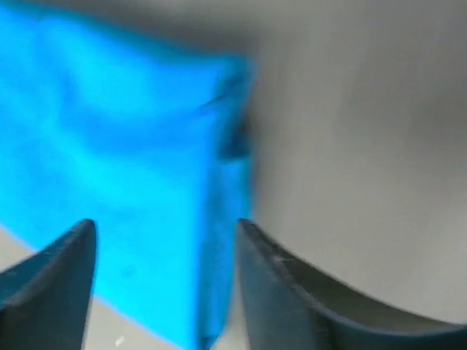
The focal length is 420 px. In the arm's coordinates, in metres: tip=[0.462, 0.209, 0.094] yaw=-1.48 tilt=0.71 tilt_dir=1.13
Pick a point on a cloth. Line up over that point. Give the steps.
Cloth: at (97, 121)
Spot straight below the gripper: (240, 163)
Gap right in the picture ~ -0.084 m
Gap up in the picture ~ -0.001 m
Picture right, in the arm's axes = (cos(yaw), sin(yaw)) = (cos(-1.48), sin(-1.48)) = (0.091, -0.996)
Picture up, in the arm's axes = (-sin(yaw), cos(yaw)) = (0.996, 0.091)
Move = gap right * picture right + gap up * picture up = -0.084 * (0.091, -0.996) + (-0.001) * (0.996, 0.091) = (-0.009, 0.084) m
New position = tip + move = (0.462, 0.209) + (-0.009, 0.084) = (0.453, 0.293) m
Distance to move = sqrt((-0.009)**2 + 0.084**2) = 0.084 m
Already lined up (within 0.02 m)? 0.084 >= 0.02, so no
